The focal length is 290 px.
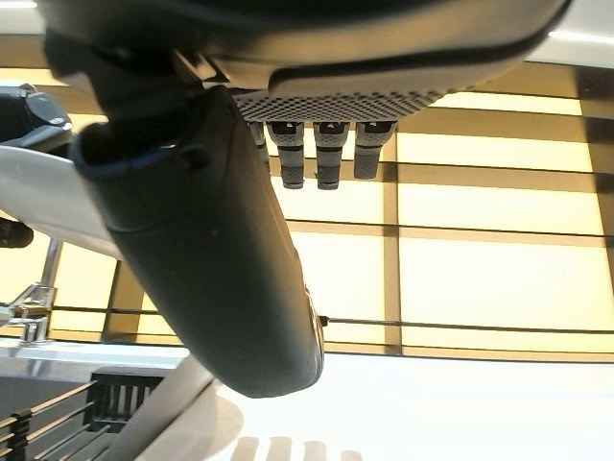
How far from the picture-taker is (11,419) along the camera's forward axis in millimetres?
310

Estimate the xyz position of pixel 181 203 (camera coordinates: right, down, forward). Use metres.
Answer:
(-0.021, -0.006, 0.050)

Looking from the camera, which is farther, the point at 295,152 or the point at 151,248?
the point at 295,152

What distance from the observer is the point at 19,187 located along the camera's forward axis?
0.150m

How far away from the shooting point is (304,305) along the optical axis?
0.276 feet

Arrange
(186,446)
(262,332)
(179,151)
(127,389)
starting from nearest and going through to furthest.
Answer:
(179,151), (262,332), (186,446), (127,389)

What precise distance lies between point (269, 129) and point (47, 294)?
0.694 m

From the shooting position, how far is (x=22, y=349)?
1.843 ft

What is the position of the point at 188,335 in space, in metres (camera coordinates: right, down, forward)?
(-0.029, 0.024, 0.071)

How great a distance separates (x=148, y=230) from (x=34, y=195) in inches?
5.90

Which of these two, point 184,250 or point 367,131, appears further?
point 367,131

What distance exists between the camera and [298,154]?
0.538 feet

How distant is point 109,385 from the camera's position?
450 mm

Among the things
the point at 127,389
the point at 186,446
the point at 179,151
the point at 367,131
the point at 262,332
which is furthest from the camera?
the point at 127,389

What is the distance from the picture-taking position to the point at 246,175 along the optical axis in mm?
58

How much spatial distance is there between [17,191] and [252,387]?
164 mm

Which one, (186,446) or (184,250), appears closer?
(184,250)

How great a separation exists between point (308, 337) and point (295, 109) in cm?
6.7

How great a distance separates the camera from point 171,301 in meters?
0.063

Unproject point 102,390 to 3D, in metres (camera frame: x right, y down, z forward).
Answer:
(-0.312, 0.232, 0.447)

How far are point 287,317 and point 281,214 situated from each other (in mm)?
27

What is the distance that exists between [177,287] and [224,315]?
0.041ft

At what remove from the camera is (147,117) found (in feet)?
0.161
